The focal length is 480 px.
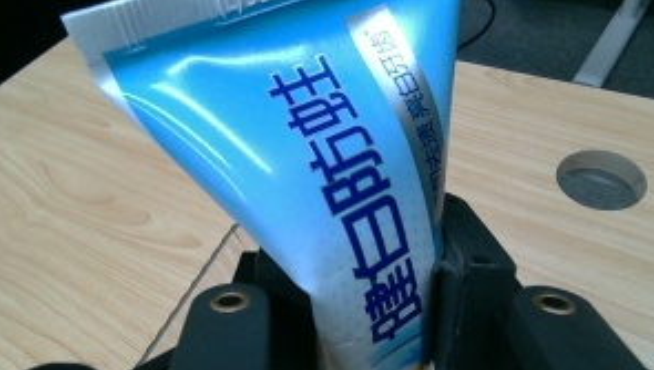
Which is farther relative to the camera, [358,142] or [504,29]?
[504,29]

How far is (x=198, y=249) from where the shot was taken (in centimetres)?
31.1

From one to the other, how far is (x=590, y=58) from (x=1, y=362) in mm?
1388

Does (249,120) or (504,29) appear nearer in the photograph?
(249,120)

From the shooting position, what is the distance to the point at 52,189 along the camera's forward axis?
37.4 centimetres

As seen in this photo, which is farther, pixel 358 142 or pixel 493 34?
pixel 493 34

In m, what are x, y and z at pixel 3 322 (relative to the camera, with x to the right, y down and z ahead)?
(-0.206, 0.087, 0.298)

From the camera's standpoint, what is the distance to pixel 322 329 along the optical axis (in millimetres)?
79

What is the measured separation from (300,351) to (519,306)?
3.7 cm

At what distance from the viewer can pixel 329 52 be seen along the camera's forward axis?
0.079 meters

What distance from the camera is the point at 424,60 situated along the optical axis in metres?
0.084

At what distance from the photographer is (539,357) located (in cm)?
6.4

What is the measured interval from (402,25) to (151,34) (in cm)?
4.1

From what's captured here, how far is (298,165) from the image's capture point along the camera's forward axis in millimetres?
75

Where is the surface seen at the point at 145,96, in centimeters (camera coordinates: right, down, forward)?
(-2.7, -1.3, 7.3)

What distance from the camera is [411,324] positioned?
0.273 feet

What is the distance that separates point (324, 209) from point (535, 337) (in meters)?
0.036

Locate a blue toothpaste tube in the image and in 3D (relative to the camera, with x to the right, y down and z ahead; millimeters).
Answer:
[322, 191], at (-1, 1, 75)
